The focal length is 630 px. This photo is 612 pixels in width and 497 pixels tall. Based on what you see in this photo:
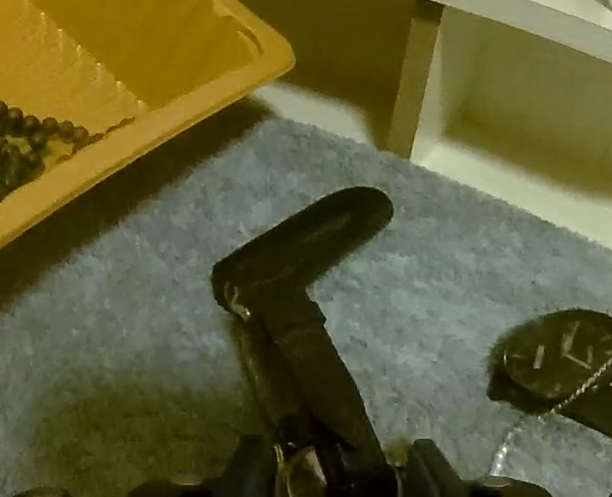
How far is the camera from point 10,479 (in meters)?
0.154

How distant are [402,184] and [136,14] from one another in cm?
15.1

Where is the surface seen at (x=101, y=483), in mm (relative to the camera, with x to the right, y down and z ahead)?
(-55, 62, 158)

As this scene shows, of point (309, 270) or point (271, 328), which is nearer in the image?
point (271, 328)

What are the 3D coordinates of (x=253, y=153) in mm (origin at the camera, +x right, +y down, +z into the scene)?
(-24, -43, 289)

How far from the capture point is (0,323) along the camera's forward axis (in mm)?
197

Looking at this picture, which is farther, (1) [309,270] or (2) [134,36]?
(2) [134,36]

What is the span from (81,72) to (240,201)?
11.6 centimetres

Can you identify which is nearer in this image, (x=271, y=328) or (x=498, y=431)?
(x=271, y=328)

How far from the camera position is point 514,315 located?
0.733 ft

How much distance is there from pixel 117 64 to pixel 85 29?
2.8cm

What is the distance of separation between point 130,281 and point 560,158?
24.0 cm

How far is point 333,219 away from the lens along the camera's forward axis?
0.231 meters

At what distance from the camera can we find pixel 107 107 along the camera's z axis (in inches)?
11.55

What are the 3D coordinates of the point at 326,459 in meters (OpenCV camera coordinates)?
(0.004, 0.044, 0.130)

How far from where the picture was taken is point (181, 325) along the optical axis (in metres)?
0.205

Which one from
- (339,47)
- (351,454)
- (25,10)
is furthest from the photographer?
(339,47)

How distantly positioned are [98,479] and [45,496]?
8.1 cm

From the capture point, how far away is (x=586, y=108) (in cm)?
32.1

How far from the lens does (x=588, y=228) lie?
288 mm

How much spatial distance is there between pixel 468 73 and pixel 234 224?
0.167 m

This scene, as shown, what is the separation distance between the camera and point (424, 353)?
20.5 cm

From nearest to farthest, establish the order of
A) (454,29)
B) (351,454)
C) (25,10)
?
(351,454) → (454,29) → (25,10)
